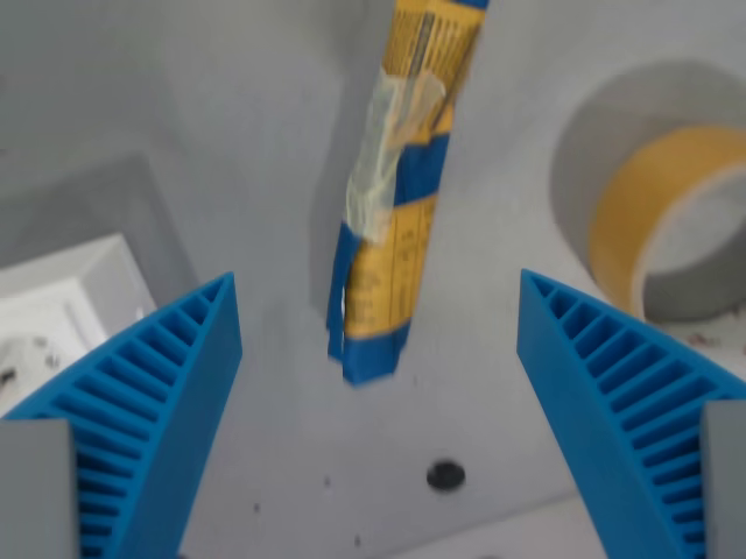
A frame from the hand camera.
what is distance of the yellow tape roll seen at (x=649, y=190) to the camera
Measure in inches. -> 9.7
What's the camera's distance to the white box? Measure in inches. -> 9.6
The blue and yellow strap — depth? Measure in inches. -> 10.1
